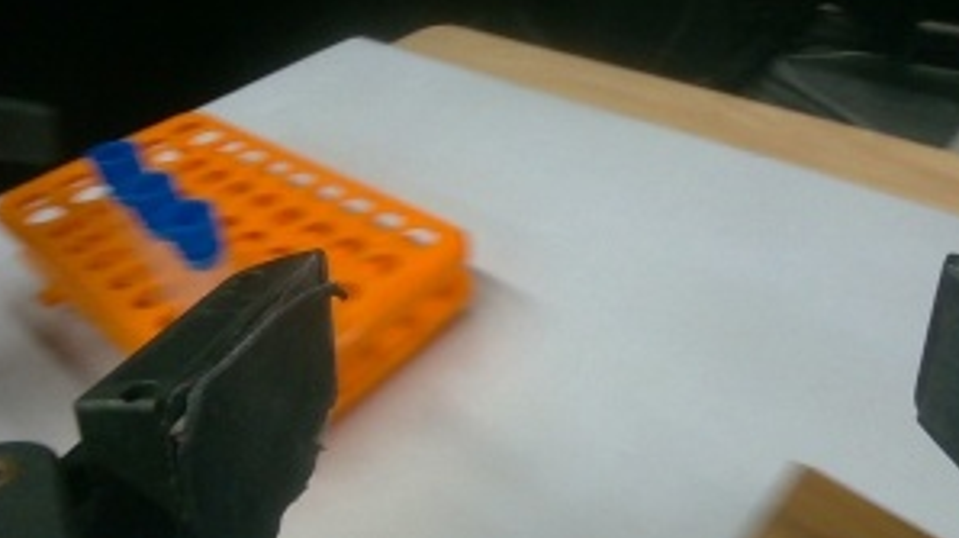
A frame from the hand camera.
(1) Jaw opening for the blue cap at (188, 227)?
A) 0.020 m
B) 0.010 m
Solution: A
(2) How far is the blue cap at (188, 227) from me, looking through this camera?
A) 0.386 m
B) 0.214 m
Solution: B
